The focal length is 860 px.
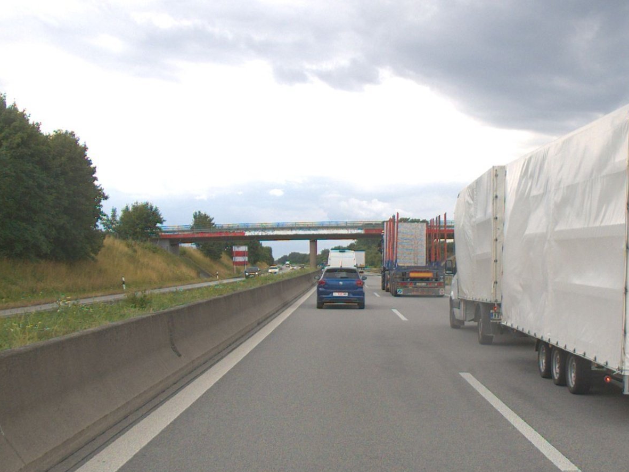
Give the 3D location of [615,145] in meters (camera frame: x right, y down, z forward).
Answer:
(3.10, -0.89, 8.73)

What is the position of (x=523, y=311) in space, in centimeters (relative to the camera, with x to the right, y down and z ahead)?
(306, 105, 1243)

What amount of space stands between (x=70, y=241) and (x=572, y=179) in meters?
59.9

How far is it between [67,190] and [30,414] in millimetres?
59212

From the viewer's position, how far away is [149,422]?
8.48 metres

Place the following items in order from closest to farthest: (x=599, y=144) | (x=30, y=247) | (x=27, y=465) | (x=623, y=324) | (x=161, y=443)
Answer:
1. (x=27, y=465)
2. (x=161, y=443)
3. (x=623, y=324)
4. (x=599, y=144)
5. (x=30, y=247)

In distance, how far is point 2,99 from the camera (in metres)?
59.4

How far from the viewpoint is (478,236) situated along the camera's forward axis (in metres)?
17.2

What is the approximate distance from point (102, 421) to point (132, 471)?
1.51 meters

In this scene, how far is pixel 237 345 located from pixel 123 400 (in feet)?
26.1

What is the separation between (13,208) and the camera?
57.4 metres

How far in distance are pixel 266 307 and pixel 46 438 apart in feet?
60.2

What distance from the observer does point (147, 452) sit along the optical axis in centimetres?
708

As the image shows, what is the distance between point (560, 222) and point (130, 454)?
6307mm

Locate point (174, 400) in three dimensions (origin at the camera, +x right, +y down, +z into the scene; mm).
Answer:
(-1577, 1776, 9779)

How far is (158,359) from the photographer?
10918 millimetres

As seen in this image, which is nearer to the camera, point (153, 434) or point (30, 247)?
point (153, 434)

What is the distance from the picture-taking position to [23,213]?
193 ft

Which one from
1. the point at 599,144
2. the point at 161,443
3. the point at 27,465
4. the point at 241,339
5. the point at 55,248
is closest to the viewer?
the point at 27,465

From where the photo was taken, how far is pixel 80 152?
2672 inches

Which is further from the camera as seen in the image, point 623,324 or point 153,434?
point 623,324

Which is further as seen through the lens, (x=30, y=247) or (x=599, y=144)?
(x=30, y=247)

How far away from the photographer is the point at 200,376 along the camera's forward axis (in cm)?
1183
